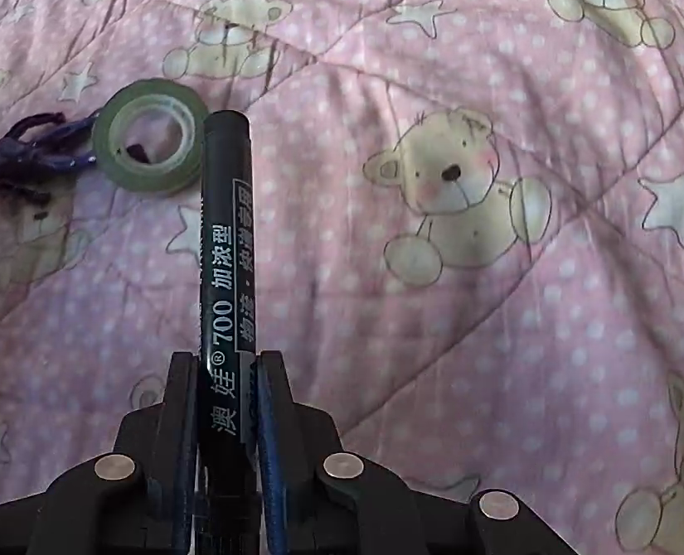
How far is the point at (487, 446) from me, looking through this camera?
Close to 0.137 m.
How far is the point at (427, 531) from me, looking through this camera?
Close to 0.075 m.
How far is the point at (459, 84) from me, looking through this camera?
Close to 0.176 m.
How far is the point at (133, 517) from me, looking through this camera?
Close to 0.069 m.
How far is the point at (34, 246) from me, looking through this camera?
Close to 0.194 m.
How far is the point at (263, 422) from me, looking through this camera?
Close to 0.098 m.
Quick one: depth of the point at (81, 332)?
Close to 0.175 m.
